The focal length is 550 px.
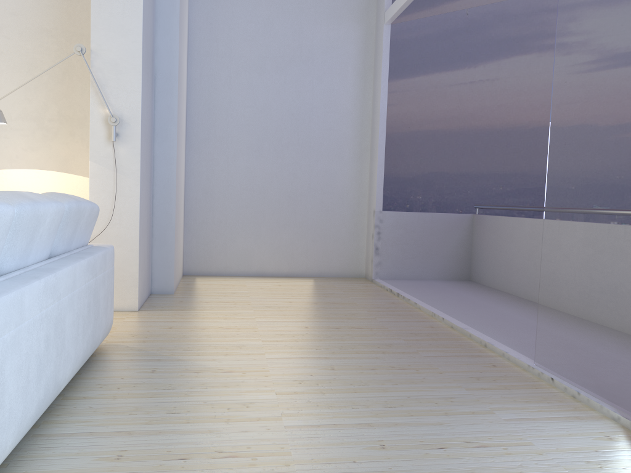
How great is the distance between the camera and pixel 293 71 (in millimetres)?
5966

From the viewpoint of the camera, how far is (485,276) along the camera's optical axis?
5.78 meters

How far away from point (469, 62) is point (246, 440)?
8.08 m

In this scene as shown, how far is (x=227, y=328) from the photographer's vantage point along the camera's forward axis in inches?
142

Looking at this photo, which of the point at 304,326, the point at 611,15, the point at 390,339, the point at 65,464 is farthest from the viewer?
the point at 304,326

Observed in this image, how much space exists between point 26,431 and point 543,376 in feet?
7.60

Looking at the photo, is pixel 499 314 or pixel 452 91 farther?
pixel 452 91

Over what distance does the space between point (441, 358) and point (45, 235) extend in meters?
2.13

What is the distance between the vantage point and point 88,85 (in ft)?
14.8

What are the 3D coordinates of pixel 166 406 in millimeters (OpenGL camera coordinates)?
(-611, -697, -2244)

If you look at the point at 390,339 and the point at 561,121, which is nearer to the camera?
the point at 561,121

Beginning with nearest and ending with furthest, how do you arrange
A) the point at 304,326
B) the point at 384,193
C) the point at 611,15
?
the point at 611,15, the point at 304,326, the point at 384,193

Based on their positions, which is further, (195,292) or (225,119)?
(225,119)

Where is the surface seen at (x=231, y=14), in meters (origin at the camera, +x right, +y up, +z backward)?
(-0.89, 2.36, -5.81)

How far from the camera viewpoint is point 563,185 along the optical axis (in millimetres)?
2701

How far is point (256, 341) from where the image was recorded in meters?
3.31

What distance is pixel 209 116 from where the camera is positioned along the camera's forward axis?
19.2ft

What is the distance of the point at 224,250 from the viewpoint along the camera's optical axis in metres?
5.98

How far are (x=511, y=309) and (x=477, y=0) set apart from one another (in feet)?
21.4

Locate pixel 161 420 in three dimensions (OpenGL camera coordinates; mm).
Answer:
(-591, -707, -2102)

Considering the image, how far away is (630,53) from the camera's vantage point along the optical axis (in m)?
2.27

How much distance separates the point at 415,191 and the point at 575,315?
695 cm

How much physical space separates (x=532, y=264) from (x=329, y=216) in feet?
7.31
